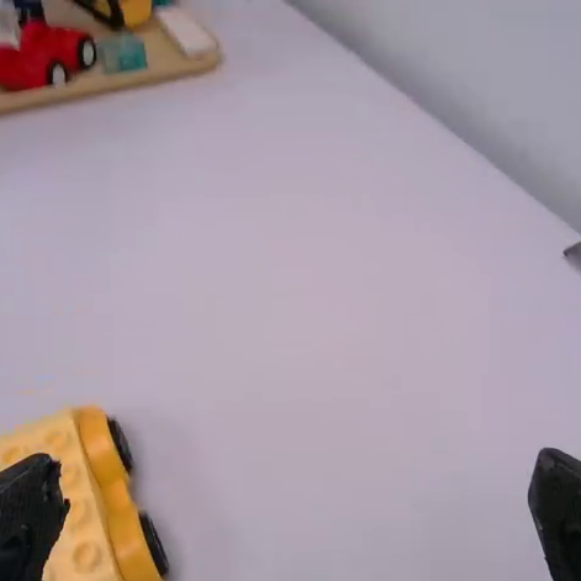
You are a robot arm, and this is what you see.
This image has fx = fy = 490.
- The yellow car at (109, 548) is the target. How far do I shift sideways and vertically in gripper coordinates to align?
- 6.8 cm to the left, 8.4 cm down
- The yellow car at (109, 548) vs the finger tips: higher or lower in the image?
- lower
